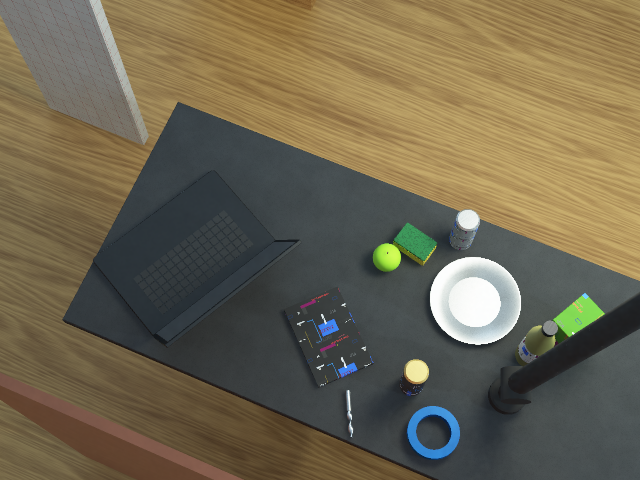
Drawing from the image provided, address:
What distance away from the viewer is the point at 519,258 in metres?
2.355

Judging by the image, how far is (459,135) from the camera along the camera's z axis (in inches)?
129.87

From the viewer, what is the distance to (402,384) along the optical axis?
219.5 centimetres

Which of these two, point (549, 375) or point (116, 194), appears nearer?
point (549, 375)

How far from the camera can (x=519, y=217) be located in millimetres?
3201

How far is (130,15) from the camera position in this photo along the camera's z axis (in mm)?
3453

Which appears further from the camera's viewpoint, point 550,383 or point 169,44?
point 169,44

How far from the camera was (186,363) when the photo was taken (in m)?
2.270

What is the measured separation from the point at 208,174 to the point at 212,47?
1.114m

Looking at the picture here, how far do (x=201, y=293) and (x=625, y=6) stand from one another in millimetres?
1970

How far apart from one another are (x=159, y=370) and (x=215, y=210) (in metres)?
0.828

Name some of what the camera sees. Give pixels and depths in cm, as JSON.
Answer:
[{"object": "can", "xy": [464, 229], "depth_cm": 223.9}, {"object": "sponge", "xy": [415, 244], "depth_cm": 232.7}]

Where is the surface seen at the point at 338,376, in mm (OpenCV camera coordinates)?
(41, 301, 2249)

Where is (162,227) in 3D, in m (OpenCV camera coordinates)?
(-0.366, -0.029, 2.368)

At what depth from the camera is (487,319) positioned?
2.300 m

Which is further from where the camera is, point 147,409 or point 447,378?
point 147,409

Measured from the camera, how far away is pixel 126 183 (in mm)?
3240

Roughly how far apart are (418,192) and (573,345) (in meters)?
1.491
